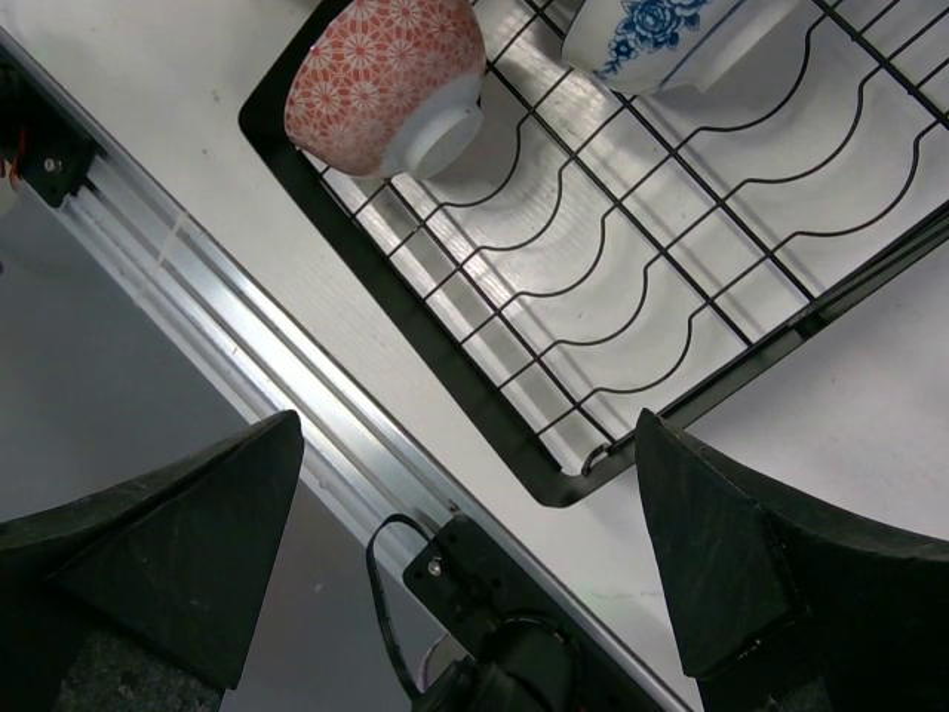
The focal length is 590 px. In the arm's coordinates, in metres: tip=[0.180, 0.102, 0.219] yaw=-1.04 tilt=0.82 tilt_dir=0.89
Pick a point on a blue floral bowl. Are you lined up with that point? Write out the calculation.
Blue floral bowl: at (641, 45)
Spot straight below the gripper: (604, 347)
Offset right in the image ≈ 0.027 m
Offset up in the image ≈ 0.130 m
Image right, in the arm's axes = (cos(yaw), sin(yaw)) = (cos(-1.04), sin(-1.04)) = (0.506, -0.862)
Image up, in the arm's axes = (-sin(yaw), cos(yaw)) = (0.862, 0.506)
Move = offset right × image right + offset up × image up = 0.027 × (0.506, -0.862) + 0.130 × (0.862, 0.506) = (0.126, 0.043) m
Goal = tip + move = (0.180, 0.102) + (0.126, 0.043) = (0.306, 0.145) m
Distance to move = √(0.126² + 0.043²) = 0.133 m
Lined up (within 0.02 m)? 0.133 ≥ 0.02, so no
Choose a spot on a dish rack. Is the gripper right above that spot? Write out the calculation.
Dish rack: at (617, 258)
Spot straight below the gripper: (604, 347)
Offset right in the image ≈ 0.006 m
Offset up in the image ≈ 0.050 m
Image right, in the arm's axes = (cos(yaw), sin(yaw)) = (cos(-1.04), sin(-1.04)) = (0.506, -0.862)
Image up, in the arm's axes = (-sin(yaw), cos(yaw)) = (0.862, 0.506)
Move = offset right × image right + offset up × image up = 0.006 × (0.506, -0.862) + 0.050 × (0.862, 0.506) = (0.046, 0.020) m
Goal = tip + move = (0.180, 0.102) + (0.046, 0.020) = (0.226, 0.122) m
Distance to move = √(0.046² + 0.020²) = 0.050 m
Lined up (within 0.02 m)? 0.050 ≥ 0.02, so no
